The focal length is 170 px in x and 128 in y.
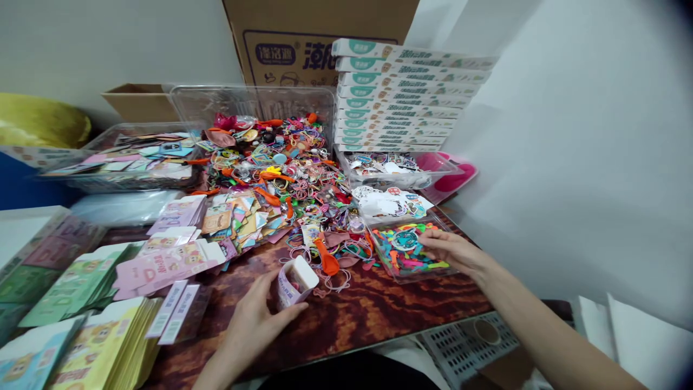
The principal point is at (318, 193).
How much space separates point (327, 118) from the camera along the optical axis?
565 mm

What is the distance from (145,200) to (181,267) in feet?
1.13

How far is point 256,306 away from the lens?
0.802 feet

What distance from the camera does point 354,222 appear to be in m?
0.45

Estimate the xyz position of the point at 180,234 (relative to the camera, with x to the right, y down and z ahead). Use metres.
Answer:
(-0.309, 0.122, 0.383)

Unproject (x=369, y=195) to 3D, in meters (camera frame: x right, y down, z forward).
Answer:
(0.150, 0.009, 0.497)

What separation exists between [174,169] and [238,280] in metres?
0.46

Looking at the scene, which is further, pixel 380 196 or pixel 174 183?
pixel 174 183

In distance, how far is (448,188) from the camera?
80.1 cm

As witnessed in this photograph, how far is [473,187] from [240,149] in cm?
102.4

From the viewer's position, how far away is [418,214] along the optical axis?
18.58 inches

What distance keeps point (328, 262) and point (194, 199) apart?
419 mm

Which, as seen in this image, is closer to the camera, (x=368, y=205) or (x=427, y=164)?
(x=368, y=205)

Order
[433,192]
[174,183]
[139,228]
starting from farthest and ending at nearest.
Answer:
[433,192]
[174,183]
[139,228]

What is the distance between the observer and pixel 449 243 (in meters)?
0.31

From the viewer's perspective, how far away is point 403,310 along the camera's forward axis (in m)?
0.34

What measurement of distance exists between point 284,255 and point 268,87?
675mm

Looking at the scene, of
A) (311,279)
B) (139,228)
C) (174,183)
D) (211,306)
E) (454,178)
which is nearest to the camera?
(311,279)

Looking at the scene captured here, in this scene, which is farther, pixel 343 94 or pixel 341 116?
pixel 341 116

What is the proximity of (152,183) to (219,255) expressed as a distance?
408mm

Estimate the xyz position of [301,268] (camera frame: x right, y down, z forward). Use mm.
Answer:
(-28, 169, 289)

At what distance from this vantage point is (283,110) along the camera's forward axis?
2.106ft

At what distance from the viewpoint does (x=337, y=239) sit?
1.365 feet
